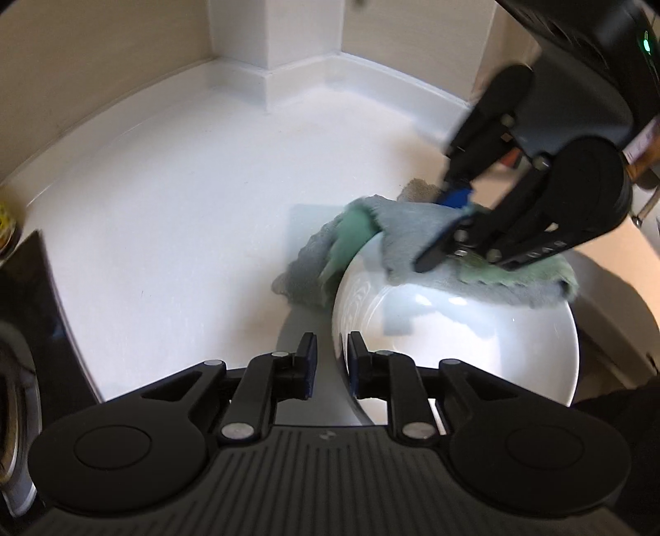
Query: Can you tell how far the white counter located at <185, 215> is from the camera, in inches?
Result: 13.1
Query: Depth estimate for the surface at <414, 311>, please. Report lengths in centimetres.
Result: 24.0
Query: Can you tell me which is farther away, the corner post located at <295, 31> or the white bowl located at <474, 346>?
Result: corner post
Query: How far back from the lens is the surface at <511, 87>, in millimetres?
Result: 120
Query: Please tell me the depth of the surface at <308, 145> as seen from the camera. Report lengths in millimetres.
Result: 421
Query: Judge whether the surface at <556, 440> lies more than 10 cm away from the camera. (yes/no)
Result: No.
